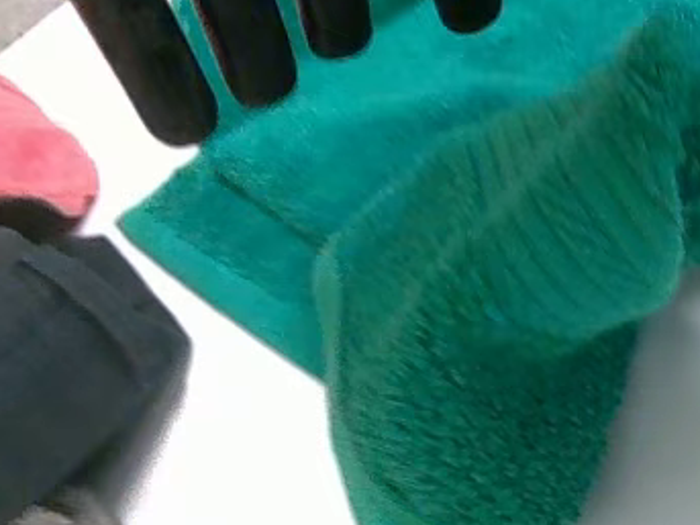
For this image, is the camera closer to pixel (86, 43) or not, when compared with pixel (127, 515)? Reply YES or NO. NO
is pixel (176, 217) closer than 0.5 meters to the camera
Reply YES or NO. YES
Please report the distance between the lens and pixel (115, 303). 0.252 meters
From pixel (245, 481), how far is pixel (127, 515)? 0.038 meters
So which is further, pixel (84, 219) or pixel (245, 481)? pixel (84, 219)
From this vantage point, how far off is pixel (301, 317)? 0.261 meters
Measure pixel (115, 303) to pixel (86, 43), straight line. 0.341 meters
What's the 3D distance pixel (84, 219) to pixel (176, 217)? 0.074 meters
